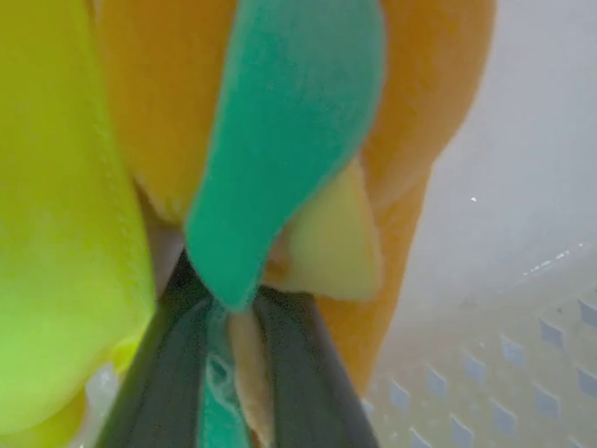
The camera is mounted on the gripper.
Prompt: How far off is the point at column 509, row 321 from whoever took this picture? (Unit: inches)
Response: Somewhere near 5.5 inches.

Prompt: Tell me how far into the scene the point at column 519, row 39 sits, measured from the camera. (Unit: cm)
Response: Close to 11.3 centimeters.

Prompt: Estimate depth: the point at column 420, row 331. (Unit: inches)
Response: The point at column 420, row 331 sits about 5.8 inches away.

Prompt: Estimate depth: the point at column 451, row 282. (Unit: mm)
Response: 145 millimeters, roughly.

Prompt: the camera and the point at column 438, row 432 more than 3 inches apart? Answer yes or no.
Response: yes

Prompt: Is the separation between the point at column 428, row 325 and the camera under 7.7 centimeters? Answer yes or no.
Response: no

